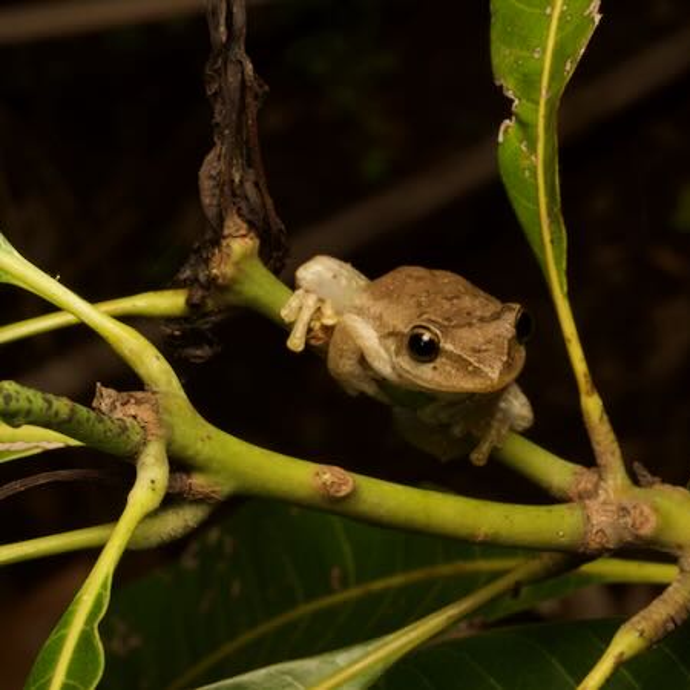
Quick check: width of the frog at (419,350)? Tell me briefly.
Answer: Something like 0.017 m.
